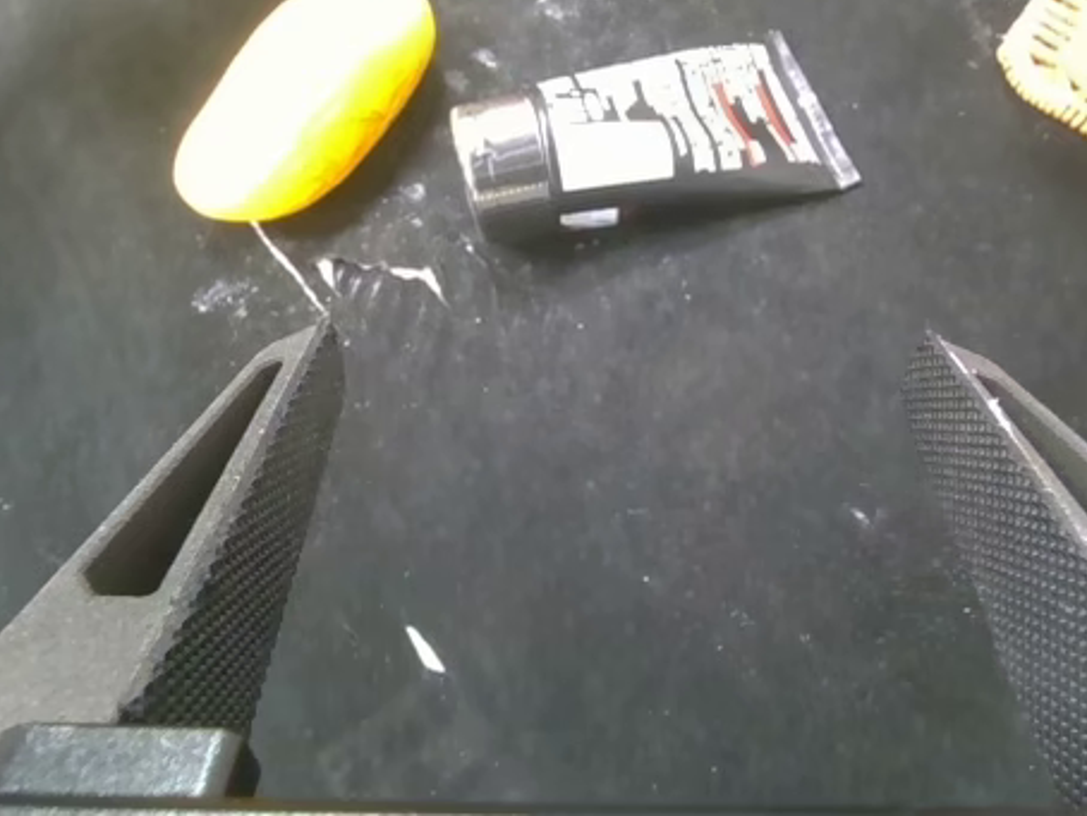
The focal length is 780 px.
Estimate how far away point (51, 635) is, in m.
0.074
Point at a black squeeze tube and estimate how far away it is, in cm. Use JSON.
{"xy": [690, 125], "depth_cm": 25.8}
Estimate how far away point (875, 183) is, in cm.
26.1
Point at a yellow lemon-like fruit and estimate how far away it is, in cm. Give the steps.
Location: (312, 94)
Opposite edges: (242, 50), (371, 147)
Apparent size = √((371 − 242)² + (147 − 50)²) = 161 px
Physical size ≈ 6.0 cm
Distance from the camera = focal length × physical size ÷ apparent size = 780 × 6.0 ÷ 161 = 29.1 cm
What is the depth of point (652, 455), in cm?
24.7
